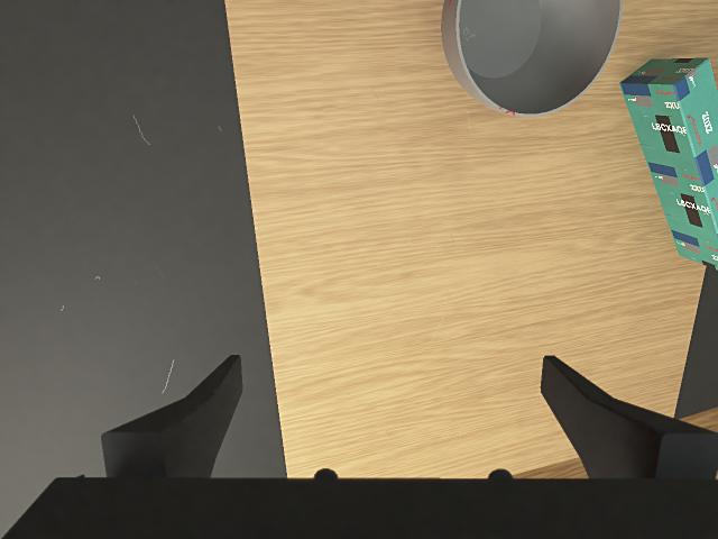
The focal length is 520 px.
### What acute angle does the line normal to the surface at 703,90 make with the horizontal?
approximately 90 degrees

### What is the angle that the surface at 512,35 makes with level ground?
approximately 0 degrees

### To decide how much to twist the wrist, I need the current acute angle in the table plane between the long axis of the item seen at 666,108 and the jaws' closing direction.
approximately 57 degrees

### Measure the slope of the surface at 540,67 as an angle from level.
approximately 49 degrees

